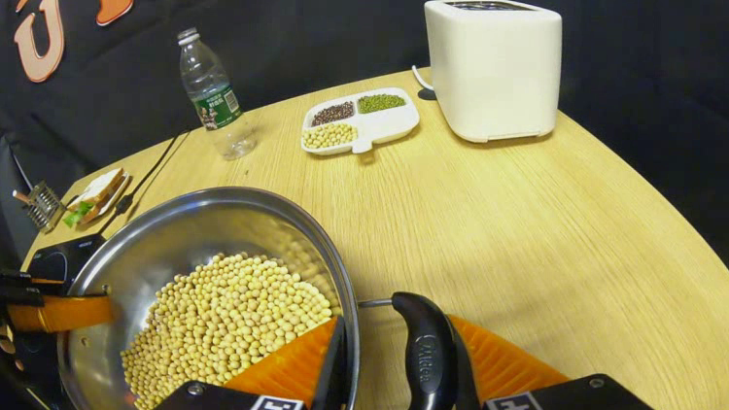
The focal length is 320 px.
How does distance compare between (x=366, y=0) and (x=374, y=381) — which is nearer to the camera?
(x=374, y=381)

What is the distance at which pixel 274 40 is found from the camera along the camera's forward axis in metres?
0.523

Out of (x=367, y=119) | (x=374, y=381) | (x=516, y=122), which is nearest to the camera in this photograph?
(x=374, y=381)

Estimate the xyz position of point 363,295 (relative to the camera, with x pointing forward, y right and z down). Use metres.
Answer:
(0.217, -0.002, 0.074)

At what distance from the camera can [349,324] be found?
0.416 ft

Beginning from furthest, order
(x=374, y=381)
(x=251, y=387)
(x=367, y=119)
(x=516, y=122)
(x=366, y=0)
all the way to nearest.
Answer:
(x=366, y=0) → (x=367, y=119) → (x=516, y=122) → (x=374, y=381) → (x=251, y=387)

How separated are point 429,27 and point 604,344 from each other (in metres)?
0.406

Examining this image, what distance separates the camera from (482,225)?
0.239m

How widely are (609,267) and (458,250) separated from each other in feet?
0.398

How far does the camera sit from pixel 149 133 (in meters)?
0.613

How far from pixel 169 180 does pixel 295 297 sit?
14.57 inches

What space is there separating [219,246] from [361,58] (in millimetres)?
510

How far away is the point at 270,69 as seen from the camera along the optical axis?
0.567m

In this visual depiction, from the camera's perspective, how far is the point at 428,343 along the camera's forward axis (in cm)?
11.0

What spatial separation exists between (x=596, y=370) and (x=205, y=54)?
537 millimetres

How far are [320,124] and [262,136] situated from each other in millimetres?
114

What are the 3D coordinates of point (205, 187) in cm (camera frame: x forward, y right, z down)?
(38.9, -21.9, -2.4)

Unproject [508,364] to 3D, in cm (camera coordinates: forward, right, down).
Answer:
(9.1, 5.1, 6.8)

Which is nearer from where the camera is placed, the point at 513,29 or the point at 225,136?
the point at 513,29

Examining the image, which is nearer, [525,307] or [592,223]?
[525,307]

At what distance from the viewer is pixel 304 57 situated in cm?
56.0

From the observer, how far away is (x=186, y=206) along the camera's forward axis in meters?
0.232

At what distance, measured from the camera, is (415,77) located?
50.8 cm
